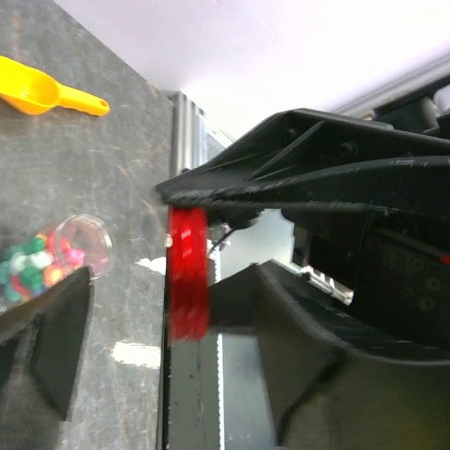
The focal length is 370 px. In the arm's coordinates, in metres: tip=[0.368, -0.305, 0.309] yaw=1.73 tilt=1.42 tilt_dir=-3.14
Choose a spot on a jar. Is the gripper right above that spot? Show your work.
Jar: at (35, 264)
Going straight down, the gripper lands at: (169, 272)
Offset right in the picture: about 0.041 m (measured in the arm's xy plane; from this camera angle, the point appears left of the landing spot)
Offset up in the picture: about 0.080 m
Picture right, in the arm's axes = (cos(yaw), sin(yaw)) = (cos(1.73), sin(1.73)) = (-0.159, 0.987)
Picture up, in the arm's axes = (-sin(yaw), cos(yaw)) = (-0.987, -0.159)
Move = offset right * picture right + offset up * picture up = 0.041 * (-0.159, 0.987) + 0.080 * (-0.987, -0.159) = (-0.085, 0.028) m
Target = tip + move = (0.368, -0.305) + (-0.085, 0.028) = (0.283, -0.277) m
Distance to move = sqrt((-0.085)^2 + 0.028^2) = 0.089 m
Lined up (within 0.02 m)? 0.089 >= 0.02, so no
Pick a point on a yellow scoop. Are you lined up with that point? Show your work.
Yellow scoop: at (27, 88)
Going straight down, the gripper lands at: (169, 272)
Offset right in the picture: about 0.006 m (measured in the arm's xy plane; from this camera angle, the point appears left of the landing spot)
Offset up in the picture: about 0.329 m
Picture right, in the arm's axes = (cos(yaw), sin(yaw)) = (cos(1.73), sin(1.73)) = (-0.159, 0.987)
Picture up, in the arm's axes = (-sin(yaw), cos(yaw)) = (-0.987, -0.159)
Move = offset right * picture right + offset up * picture up = 0.006 * (-0.159, 0.987) + 0.329 * (-0.987, -0.159) = (-0.326, -0.046) m
Target = tip + move = (0.368, -0.305) + (-0.326, -0.046) = (0.042, -0.351) m
Distance to move = sqrt((-0.326)^2 + (-0.046)^2) = 0.329 m
Lined up (within 0.02 m)? 0.329 >= 0.02, so no
